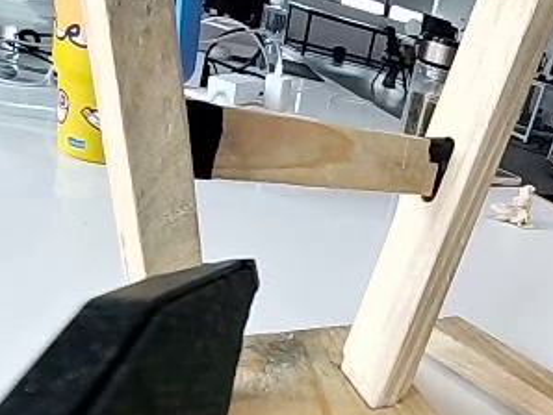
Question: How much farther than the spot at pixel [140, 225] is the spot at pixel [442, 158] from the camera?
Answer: 0.050 metres.

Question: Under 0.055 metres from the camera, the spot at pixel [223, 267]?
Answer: No.

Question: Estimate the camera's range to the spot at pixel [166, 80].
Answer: 0.174 metres.

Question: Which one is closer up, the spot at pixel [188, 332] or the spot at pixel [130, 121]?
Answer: The spot at pixel [188, 332].

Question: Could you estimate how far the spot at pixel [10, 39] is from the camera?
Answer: 0.997 metres.

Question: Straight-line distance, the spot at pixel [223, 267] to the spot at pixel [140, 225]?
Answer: 0.098 metres.

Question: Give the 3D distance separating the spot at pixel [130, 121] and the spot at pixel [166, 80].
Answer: 0.015 metres.

